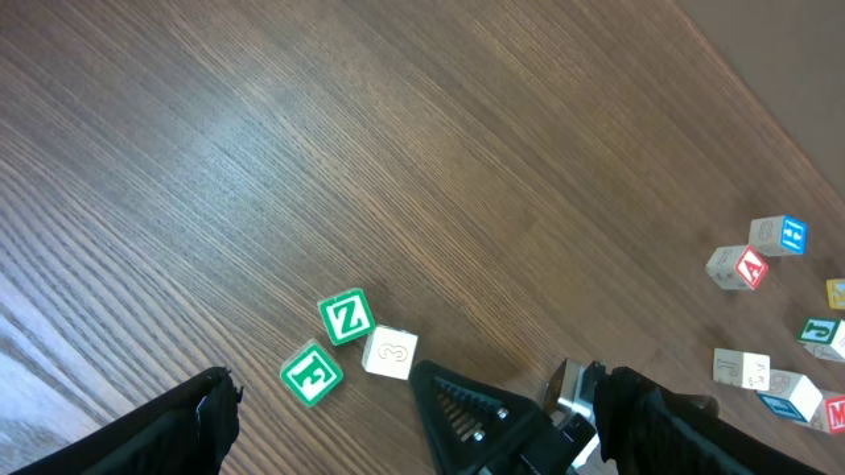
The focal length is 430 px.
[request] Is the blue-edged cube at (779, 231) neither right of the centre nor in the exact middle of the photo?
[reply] no
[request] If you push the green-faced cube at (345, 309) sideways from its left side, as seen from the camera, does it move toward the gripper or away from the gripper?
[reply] toward the gripper
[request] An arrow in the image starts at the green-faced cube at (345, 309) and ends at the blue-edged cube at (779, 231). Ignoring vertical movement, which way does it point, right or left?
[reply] right
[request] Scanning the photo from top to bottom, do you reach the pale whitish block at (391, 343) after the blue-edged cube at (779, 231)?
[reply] yes
